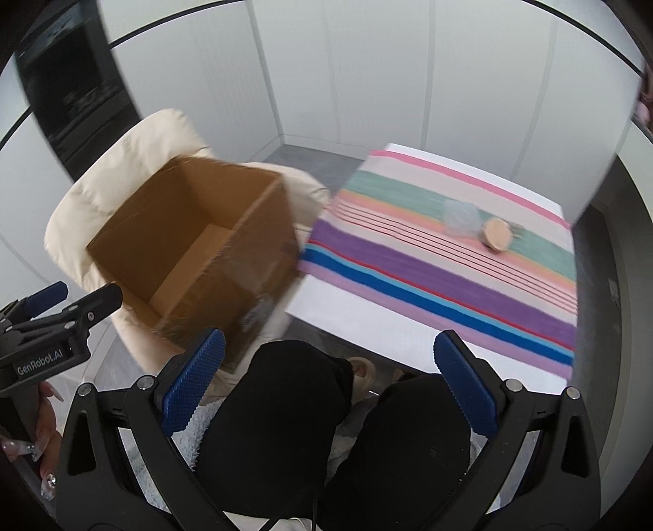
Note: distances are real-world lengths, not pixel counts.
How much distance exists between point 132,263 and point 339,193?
0.483 meters

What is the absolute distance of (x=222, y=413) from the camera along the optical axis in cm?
24.2

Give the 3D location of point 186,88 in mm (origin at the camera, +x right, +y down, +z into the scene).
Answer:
(-619, -743, 791)

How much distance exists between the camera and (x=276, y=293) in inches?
17.01

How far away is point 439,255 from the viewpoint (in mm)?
436

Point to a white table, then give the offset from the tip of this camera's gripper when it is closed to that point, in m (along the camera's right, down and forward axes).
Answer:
[367, 323], offset (0.063, 0.067, 0.257)

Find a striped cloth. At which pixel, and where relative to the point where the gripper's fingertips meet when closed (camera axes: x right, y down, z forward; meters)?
(441, 270), offset (0.204, -0.014, 0.290)

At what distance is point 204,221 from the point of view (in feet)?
1.905

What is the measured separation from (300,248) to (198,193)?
0.275 meters

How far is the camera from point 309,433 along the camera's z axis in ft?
0.756

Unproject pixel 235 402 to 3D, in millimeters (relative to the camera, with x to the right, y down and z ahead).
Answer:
(-111, 174, 252)

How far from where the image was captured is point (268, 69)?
3.599 feet

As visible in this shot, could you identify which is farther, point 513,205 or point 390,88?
point 390,88

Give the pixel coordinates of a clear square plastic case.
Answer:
[460,217]

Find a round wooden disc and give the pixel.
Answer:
(496, 238)

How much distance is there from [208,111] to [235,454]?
1.283m

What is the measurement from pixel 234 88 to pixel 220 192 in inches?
37.91

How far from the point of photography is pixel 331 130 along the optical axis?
129.1 centimetres

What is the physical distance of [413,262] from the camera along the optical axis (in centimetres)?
43.5

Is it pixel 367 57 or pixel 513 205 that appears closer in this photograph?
pixel 513 205

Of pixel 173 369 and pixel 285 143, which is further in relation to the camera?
pixel 285 143
